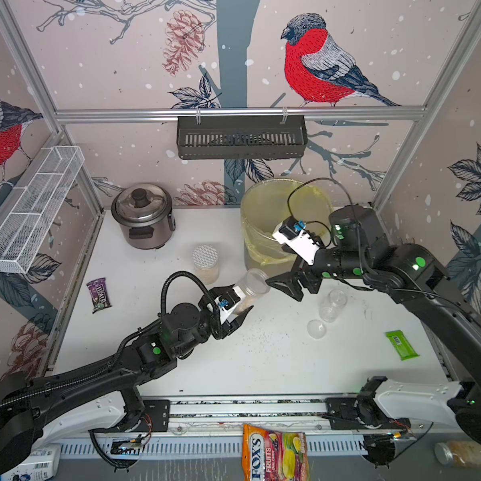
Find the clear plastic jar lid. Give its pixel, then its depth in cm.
(315, 328), 90.3 cm
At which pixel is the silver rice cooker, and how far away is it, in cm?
(142, 211), 98.7 cm
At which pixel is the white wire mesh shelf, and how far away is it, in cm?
(62, 162), 94.8 cm
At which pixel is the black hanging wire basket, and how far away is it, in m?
(223, 137), 1.080 m
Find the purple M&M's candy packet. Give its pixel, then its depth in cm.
(100, 300), 94.7 cm
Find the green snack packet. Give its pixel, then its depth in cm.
(405, 351), 84.5 cm
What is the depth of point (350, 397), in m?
0.778
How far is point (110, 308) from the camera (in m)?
0.942
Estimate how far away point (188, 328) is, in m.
0.543
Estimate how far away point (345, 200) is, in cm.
42.8
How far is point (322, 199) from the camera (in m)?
0.874
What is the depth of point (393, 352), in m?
0.854
